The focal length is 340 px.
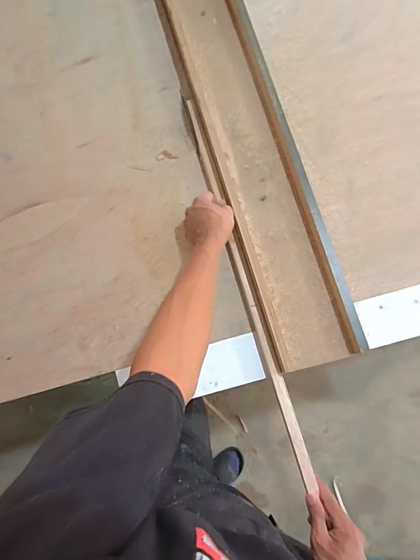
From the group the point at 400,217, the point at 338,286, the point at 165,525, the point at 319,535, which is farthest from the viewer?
the point at 400,217

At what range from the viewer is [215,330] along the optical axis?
622mm

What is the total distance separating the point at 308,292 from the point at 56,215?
49.3 centimetres

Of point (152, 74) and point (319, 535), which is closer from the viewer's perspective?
point (319, 535)

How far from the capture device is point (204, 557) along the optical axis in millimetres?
216

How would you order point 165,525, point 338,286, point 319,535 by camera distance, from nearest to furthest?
point 165,525, point 319,535, point 338,286

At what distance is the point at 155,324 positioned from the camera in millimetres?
390

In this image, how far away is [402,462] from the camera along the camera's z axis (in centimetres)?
132.1

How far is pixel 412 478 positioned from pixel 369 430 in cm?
21.6

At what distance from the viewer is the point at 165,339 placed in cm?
37.2

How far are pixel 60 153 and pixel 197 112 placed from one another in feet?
0.905

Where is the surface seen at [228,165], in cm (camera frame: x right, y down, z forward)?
(2.7, -20.3, 66.8)

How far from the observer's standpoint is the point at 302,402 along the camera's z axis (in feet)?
4.442

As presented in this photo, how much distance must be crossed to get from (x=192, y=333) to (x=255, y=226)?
1.051 ft

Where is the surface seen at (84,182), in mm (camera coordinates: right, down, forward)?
(-247, -186, 671)

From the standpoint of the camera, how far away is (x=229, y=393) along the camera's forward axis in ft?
4.383

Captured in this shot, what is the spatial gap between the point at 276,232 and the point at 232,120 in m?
0.230

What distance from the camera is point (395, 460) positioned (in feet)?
4.346

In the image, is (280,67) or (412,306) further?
(280,67)

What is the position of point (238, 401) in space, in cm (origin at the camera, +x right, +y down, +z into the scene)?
(10.7, 48.6, 133.2)

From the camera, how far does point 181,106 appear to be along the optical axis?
716 mm

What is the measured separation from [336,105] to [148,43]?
1.286 feet
